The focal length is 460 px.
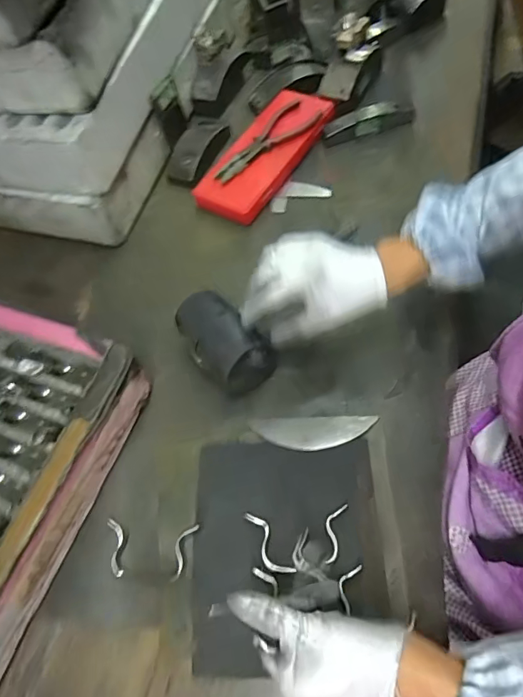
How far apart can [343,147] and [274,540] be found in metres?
0.574

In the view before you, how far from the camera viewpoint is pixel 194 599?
0.427 m

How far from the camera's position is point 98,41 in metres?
0.533

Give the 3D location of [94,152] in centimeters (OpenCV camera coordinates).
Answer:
(-20.1, -23.6, 55.0)

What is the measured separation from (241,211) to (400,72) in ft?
1.377

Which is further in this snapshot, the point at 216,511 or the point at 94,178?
the point at 94,178

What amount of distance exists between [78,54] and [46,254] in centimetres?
30.9

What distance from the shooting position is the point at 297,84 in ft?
2.459

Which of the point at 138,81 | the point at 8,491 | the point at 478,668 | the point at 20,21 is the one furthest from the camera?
the point at 138,81

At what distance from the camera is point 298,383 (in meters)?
0.524

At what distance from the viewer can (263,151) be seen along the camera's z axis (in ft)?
2.216

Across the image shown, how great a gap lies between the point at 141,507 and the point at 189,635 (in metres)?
0.128

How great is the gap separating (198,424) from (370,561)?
22.6 centimetres

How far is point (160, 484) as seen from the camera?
1.601 feet

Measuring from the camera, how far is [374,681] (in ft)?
0.939

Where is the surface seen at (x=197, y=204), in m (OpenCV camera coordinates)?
(-0.096, -0.215, 0.681)

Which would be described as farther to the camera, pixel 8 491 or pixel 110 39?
pixel 110 39

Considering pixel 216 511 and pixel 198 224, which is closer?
pixel 216 511

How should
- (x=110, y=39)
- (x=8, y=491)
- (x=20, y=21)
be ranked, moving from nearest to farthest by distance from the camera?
(x=20, y=21) < (x=8, y=491) < (x=110, y=39)

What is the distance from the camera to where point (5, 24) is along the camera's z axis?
427 mm

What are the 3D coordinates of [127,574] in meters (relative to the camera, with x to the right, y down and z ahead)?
(-0.131, 0.221, 0.446)

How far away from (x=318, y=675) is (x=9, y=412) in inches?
16.32

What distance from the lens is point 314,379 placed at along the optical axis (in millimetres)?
522
